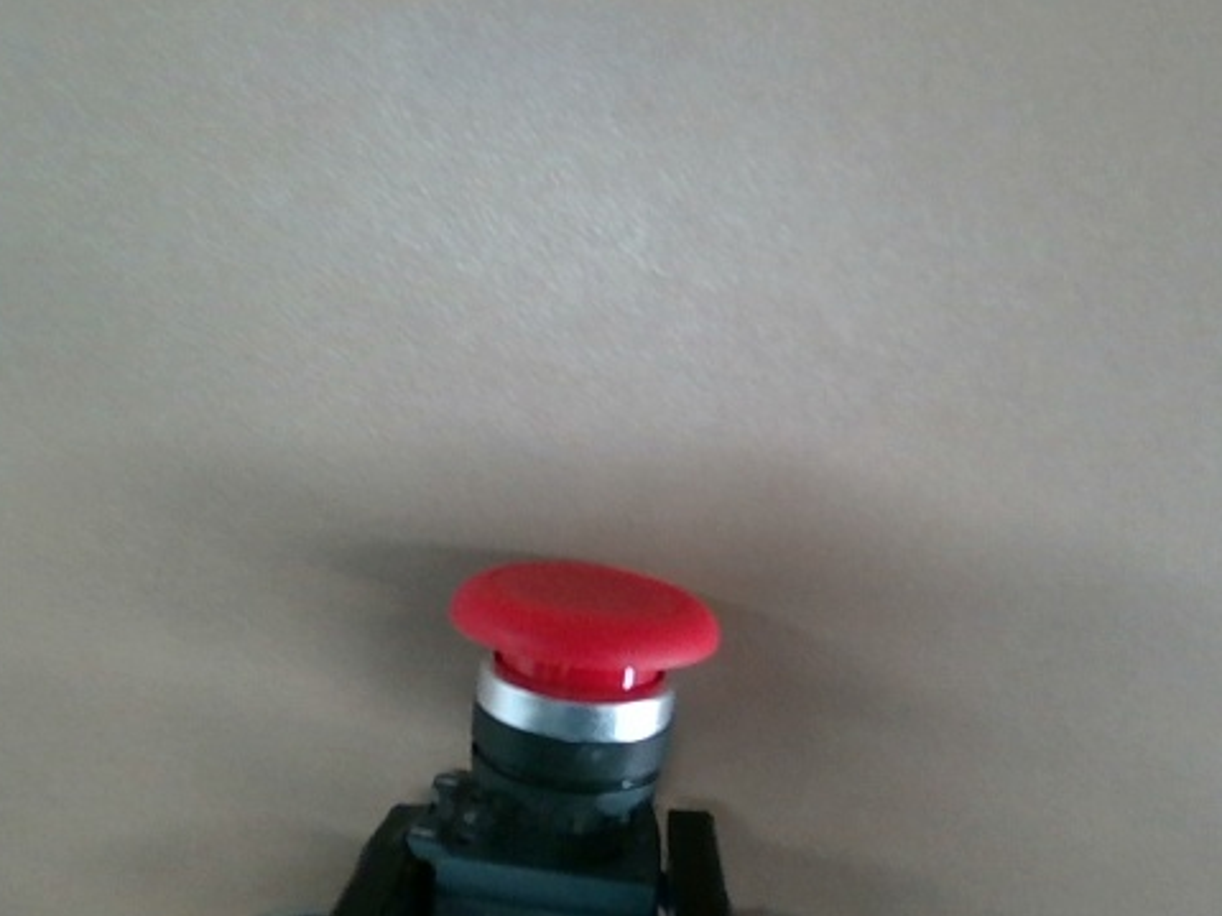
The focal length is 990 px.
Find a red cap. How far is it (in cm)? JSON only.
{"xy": [590, 634], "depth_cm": 14.5}
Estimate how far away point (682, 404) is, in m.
0.160
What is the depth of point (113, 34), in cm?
15.6
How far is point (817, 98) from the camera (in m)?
0.154
